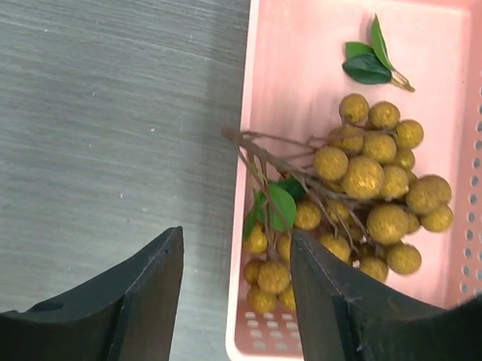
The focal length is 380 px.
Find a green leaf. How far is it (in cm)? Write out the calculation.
Pixel: (365, 69)
Opposite edges: (343, 69), (387, 69)
Apparent span = 387 - 343 = 44 px
Actual span: about 3.7 cm
Distance from the camera = focal length * actual span / apparent span = 380 * 3.7 / 44 = 32.0 cm
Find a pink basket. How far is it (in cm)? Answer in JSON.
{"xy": [468, 22], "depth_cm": 32.3}
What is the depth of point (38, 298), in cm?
29.8
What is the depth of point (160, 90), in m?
0.30
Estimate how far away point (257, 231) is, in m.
0.27
